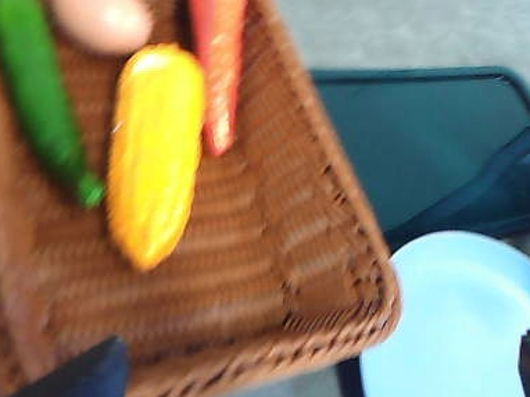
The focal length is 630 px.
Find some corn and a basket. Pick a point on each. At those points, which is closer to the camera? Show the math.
Corn: pixel (154, 154), depth: about 32.6 cm
Basket: pixel (301, 282), depth: about 36.5 cm
Comparison: 32.6 < 36.5
Answer: corn
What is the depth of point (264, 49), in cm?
40.7
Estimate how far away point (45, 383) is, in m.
0.101
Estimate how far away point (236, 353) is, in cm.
27.9
